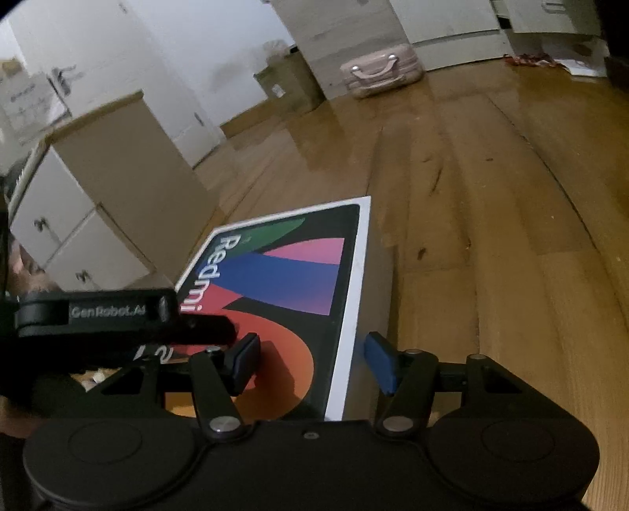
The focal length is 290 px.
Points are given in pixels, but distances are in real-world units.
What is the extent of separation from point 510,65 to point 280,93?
0.904 m

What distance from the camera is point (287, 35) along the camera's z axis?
1.115 metres

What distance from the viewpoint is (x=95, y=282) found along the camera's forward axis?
18.95 inches

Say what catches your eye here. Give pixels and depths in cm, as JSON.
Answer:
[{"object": "pink suitcase", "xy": [381, 70], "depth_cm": 74.2}]

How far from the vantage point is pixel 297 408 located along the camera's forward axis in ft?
0.381

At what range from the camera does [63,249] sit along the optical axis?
420 mm

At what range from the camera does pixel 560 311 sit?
6.09 inches

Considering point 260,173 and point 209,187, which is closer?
point 260,173

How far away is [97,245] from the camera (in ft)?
1.369

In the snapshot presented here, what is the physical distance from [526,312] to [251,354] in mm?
192

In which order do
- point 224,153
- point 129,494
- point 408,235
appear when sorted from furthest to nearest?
point 224,153
point 408,235
point 129,494

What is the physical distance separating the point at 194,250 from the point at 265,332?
0.467 meters

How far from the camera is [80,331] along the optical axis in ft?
0.273

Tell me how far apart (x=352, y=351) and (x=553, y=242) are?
0.219 m

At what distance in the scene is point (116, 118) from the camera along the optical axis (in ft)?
1.391

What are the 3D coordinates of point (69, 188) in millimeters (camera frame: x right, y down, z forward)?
(-386, -139, 339)

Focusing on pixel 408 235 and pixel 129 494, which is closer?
pixel 129 494

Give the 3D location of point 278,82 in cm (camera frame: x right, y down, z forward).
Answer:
(-13.0, -79.1, 101.6)
